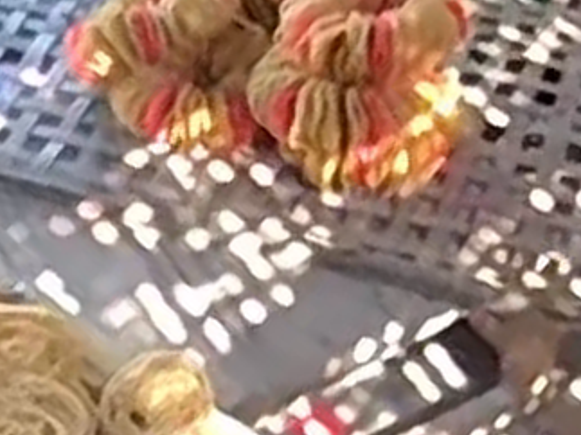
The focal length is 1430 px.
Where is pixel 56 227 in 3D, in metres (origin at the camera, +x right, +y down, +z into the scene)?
(-0.253, 0.011, 1.532)

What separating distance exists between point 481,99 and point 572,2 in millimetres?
232

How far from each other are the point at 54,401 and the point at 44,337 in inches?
2.05

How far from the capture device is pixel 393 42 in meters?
1.43

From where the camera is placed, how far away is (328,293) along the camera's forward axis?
144.9cm

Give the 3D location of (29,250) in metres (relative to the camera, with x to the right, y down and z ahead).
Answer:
(-0.276, 0.035, 1.499)

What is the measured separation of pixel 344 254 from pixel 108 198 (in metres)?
0.26

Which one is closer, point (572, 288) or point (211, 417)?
point (211, 417)

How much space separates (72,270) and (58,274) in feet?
0.05

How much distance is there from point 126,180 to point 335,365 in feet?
1.07

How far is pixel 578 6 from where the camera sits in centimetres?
178.6

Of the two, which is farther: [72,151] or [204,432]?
[72,151]

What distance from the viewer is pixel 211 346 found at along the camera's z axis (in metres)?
1.41

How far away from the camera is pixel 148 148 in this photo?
5.271ft

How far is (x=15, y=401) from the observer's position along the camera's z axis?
77.0 cm

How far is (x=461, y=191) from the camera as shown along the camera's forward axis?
1.55 m

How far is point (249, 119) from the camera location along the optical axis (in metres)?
1.57

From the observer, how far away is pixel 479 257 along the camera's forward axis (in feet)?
4.89

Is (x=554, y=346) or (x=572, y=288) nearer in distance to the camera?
(x=572, y=288)

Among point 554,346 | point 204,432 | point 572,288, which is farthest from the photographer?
point 554,346

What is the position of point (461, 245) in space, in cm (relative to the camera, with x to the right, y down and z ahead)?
(17.7, 2.9, 150.3)

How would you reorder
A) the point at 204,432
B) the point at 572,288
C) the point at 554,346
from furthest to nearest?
the point at 554,346
the point at 572,288
the point at 204,432

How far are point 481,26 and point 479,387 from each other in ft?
1.43
